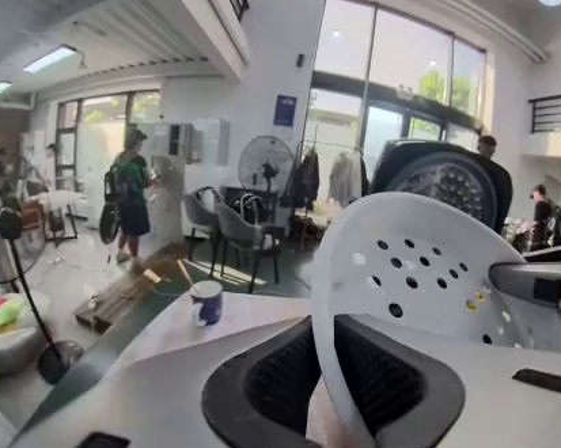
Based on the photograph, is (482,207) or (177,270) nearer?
(482,207)

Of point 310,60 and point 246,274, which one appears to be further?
point 310,60

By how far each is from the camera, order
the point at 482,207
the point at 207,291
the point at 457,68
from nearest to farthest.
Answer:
1. the point at 482,207
2. the point at 207,291
3. the point at 457,68

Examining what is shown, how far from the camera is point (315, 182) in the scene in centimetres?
271.3

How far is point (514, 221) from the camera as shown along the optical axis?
84.05 inches

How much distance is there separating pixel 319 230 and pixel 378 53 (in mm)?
3154

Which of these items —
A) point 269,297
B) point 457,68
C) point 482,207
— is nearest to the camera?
point 482,207

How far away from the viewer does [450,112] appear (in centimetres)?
262.3

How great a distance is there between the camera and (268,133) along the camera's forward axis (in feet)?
9.528

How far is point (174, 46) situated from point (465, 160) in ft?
11.512

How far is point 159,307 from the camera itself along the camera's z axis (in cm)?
152.8

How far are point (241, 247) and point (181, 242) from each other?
1.687 metres

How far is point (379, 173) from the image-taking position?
0.824ft

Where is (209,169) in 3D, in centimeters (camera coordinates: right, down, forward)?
(-96.3, -72.7, 273.5)

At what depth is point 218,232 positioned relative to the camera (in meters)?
1.909

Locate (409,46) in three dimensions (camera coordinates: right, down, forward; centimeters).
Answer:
(210.8, -316.6, 243.9)

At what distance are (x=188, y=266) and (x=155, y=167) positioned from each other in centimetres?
159.1

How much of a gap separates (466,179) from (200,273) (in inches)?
83.54

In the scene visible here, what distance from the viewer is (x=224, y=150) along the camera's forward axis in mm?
2916

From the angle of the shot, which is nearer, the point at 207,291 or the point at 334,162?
the point at 207,291

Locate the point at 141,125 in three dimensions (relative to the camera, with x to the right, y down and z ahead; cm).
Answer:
(-203.8, -136.2, 262.2)

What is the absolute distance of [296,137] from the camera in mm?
2886

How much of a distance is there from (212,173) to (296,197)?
1.213 meters
